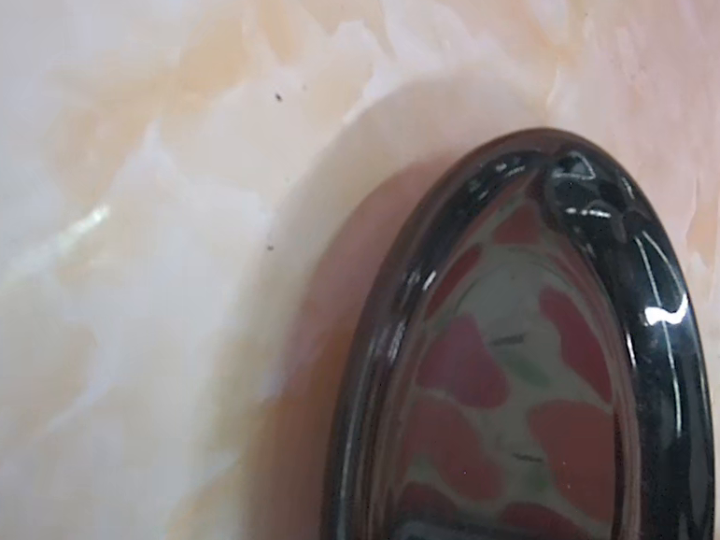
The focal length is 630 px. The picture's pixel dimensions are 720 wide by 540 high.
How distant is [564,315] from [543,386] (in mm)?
17

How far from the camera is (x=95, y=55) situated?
0.09 m

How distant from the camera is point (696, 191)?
24.4 centimetres

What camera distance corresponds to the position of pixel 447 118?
0.14m

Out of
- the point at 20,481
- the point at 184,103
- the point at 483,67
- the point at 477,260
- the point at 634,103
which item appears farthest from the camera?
the point at 634,103

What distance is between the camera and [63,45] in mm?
88

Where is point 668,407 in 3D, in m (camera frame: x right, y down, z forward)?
(0.087, 0.037, 0.172)

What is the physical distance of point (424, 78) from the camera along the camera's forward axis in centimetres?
13.9

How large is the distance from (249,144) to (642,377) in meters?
0.12

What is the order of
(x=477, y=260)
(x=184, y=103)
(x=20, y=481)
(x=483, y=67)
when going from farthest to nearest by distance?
(x=483, y=67)
(x=477, y=260)
(x=184, y=103)
(x=20, y=481)

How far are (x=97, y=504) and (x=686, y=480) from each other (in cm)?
16.0

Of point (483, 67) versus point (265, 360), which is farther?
point (483, 67)

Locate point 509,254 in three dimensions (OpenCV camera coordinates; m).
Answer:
(0.032, -0.003, 0.133)

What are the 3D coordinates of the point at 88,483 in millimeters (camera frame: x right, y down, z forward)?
(-36, 27, 83)

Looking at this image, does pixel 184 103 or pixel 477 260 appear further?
pixel 477 260

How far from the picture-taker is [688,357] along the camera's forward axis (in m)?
0.17

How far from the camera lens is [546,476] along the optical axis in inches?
5.64

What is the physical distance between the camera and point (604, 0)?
0.660 feet

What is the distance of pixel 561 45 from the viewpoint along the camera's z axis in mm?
180

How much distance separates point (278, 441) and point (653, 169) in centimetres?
17.3

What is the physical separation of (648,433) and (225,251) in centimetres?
13.2

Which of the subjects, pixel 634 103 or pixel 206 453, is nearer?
pixel 206 453

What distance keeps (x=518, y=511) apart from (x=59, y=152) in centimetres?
11.0
